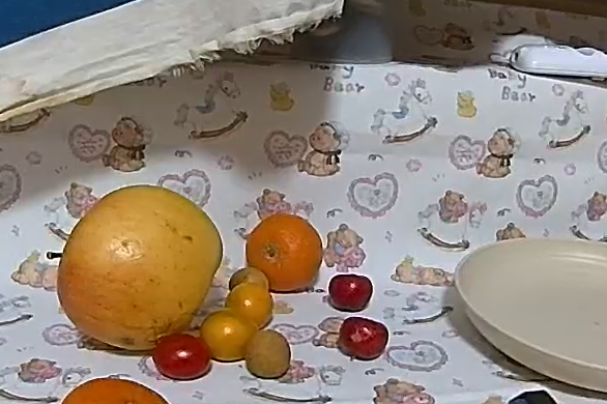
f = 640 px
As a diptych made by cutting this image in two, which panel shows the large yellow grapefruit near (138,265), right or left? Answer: left
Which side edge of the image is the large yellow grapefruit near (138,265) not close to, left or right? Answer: right
